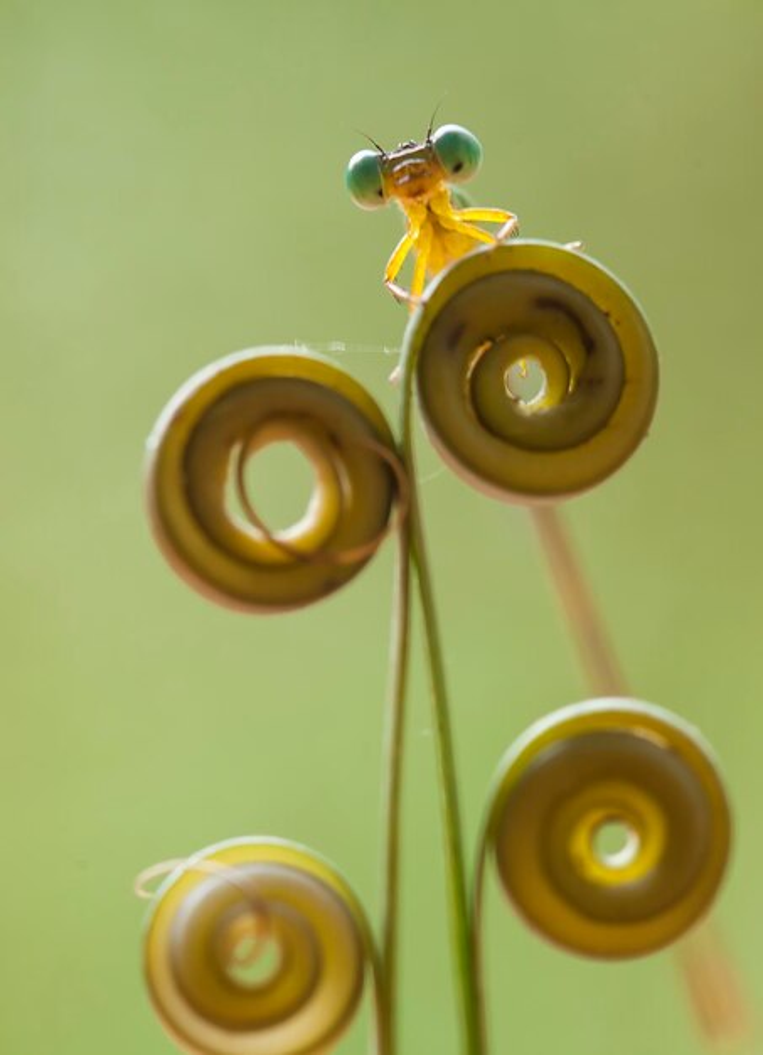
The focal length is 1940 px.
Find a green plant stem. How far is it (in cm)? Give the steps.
Location: (396, 789)
Endpoints: (386, 1047), (406, 516)
Size in the image = √((406 − 386)² + (1047 − 516)²) = 531 px
Actual size ≈ 1.5 cm
Distance from the camera = focal length × actual size ÷ size in the image = 1940 × 1.5 ÷ 531 = 5.5 cm
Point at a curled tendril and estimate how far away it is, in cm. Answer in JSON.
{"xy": [563, 359], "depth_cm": 5.9}
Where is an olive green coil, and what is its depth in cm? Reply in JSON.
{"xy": [602, 794], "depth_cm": 5.6}
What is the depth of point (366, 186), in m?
0.07
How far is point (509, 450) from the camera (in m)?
0.06
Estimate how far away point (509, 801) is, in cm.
5.6
